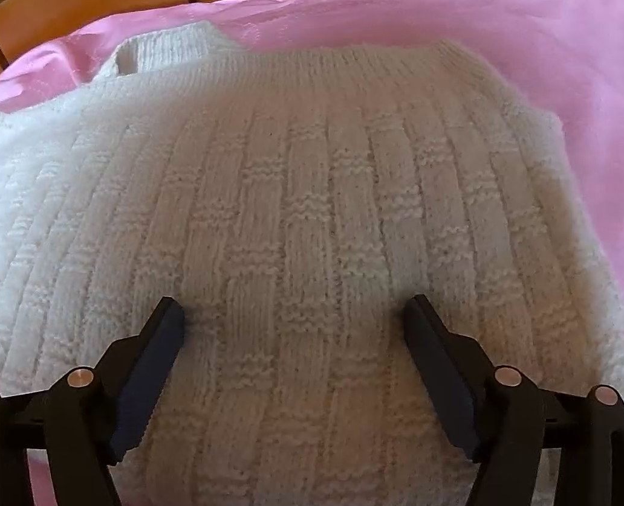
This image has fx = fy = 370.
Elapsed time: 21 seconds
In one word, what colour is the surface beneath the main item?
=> Pink
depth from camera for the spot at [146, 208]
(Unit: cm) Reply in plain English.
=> The spot at [146, 208] has a depth from the camera of 14.9 cm.
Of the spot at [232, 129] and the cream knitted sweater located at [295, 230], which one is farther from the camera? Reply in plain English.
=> Of the cream knitted sweater located at [295, 230] and the spot at [232, 129], the one with the larger depth is the spot at [232, 129].
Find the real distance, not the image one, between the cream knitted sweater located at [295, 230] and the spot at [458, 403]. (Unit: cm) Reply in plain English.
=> A string stretched from the cream knitted sweater located at [295, 230] to the spot at [458, 403] would measure 8.5 cm.
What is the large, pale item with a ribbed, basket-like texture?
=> A knitted sweater
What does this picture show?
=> A cream knitted sweater lies spread out on pink fabric, with two black gripper fingers reaching in from the bottom of the view.
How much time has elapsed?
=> 21 seconds
